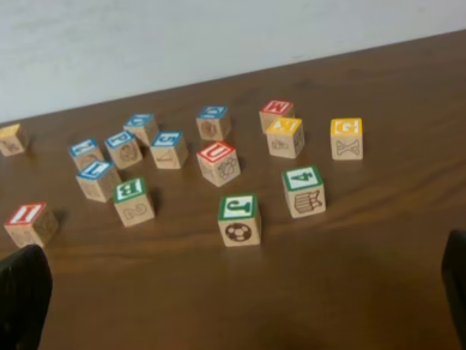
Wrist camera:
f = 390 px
Prompt: Exceeds 0.8 in in width: the yellow-faced cube at column 285, row 128? Reply YES or NO.
Response: YES

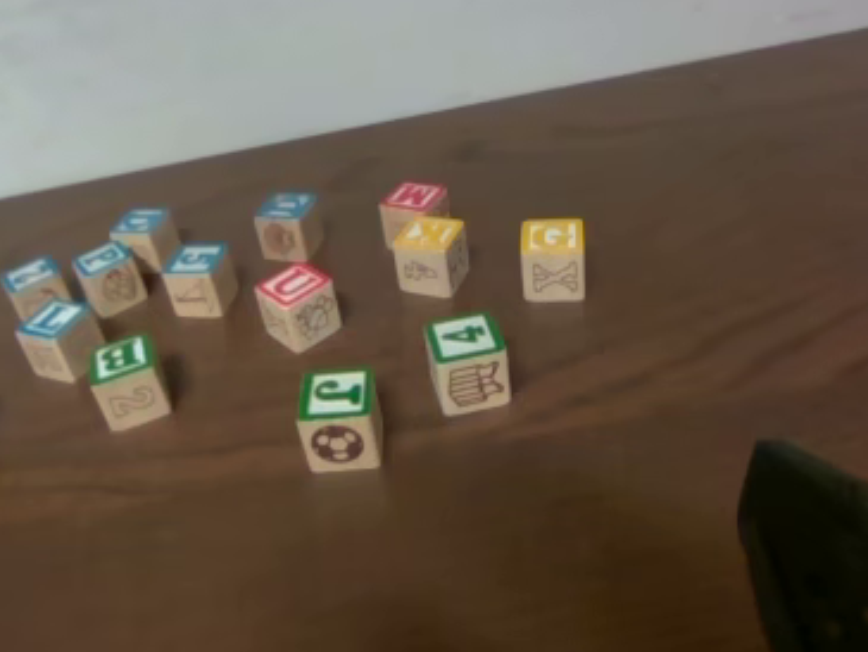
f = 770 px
Prompt: Exceeds 0.6 in in width: the blue-lettered cube at column 108, row 272? Reply YES or NO.
Response: YES

